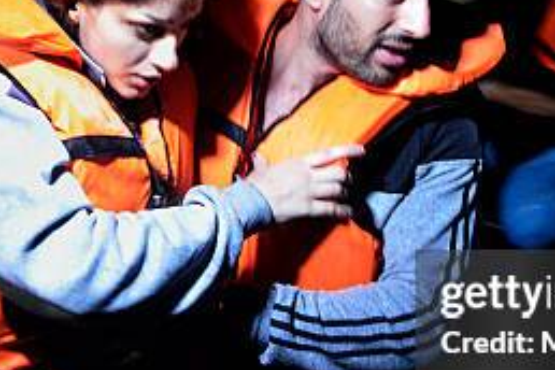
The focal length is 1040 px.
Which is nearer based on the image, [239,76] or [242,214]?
[242,214]

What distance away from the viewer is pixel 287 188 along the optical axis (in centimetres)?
138

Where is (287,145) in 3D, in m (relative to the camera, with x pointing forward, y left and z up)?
(1.72, -0.02, 0.07)

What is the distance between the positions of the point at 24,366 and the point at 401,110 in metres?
0.72

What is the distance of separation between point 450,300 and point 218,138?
464 millimetres

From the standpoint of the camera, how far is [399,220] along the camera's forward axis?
5.63ft

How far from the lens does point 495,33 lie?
184cm

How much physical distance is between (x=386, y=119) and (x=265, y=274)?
1.05 feet

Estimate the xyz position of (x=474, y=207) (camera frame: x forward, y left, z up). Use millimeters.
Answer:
(1773, -336, -38)

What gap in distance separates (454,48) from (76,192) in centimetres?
81

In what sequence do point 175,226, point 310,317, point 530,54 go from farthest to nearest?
1. point 530,54
2. point 310,317
3. point 175,226

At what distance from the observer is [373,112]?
1704 mm

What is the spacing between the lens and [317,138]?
170 centimetres

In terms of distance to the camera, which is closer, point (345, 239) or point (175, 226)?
point (175, 226)

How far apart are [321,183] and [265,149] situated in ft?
1.18

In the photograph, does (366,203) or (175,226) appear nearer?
(175,226)

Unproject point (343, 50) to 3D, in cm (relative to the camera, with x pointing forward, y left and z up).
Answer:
(172, -11, 22)

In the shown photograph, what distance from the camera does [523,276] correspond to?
2495mm

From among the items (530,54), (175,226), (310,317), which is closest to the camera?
(175,226)

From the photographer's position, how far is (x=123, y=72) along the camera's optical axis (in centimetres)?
143

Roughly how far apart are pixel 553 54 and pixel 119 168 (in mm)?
1435

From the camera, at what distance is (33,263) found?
1213mm

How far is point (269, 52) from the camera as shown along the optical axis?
181 cm
